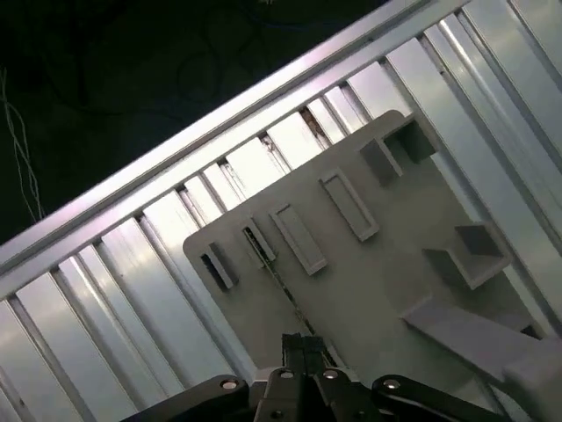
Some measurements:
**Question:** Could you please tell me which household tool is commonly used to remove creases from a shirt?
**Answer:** A clothes iron

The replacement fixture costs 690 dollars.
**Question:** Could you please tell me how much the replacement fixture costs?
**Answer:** 690 dollars

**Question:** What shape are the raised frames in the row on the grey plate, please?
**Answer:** Narrow rectangles

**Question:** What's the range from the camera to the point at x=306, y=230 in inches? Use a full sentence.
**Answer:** The depth of the point at x=306, y=230 is 10.5 inches.

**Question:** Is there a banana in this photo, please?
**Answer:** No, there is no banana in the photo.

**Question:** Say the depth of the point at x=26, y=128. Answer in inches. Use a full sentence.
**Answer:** The camera sees the point at x=26, y=128 at a depth of 43.1 inches.

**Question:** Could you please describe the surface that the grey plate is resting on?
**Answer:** It is resting on a shiny, silvery metal surface with long parallel grooves.

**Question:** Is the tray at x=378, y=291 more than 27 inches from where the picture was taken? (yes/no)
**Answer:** no

